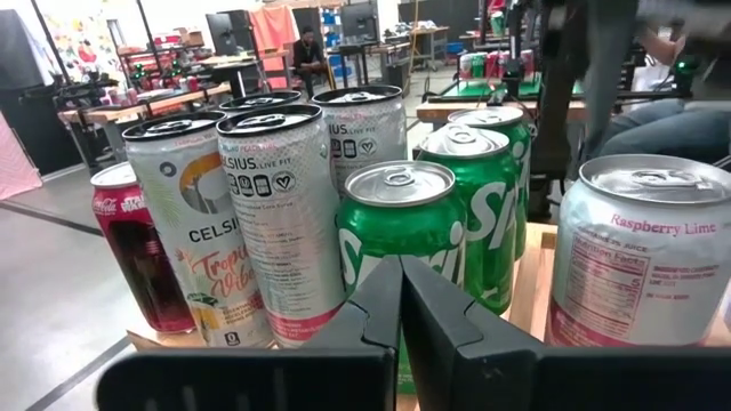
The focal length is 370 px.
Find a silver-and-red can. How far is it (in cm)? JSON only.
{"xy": [120, 210], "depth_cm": 22.6}
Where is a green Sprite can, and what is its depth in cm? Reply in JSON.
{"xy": [468, 148], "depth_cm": 20.8}
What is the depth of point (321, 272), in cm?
19.9
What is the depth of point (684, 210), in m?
0.133
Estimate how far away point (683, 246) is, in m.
0.132
